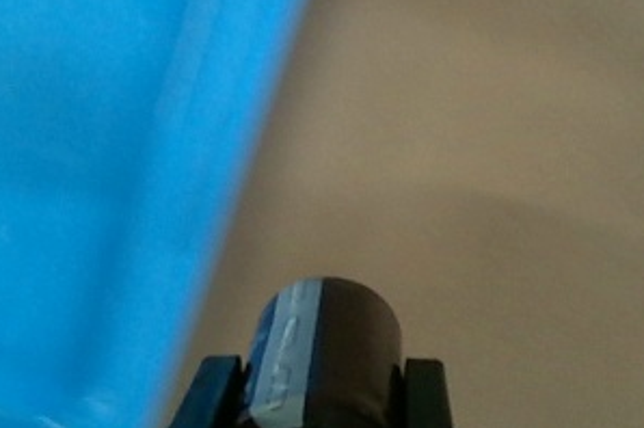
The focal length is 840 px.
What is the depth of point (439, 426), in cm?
13.4
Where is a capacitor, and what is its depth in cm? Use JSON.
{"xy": [320, 411], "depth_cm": 13.2}
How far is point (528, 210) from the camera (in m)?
0.261
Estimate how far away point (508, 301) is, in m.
0.272
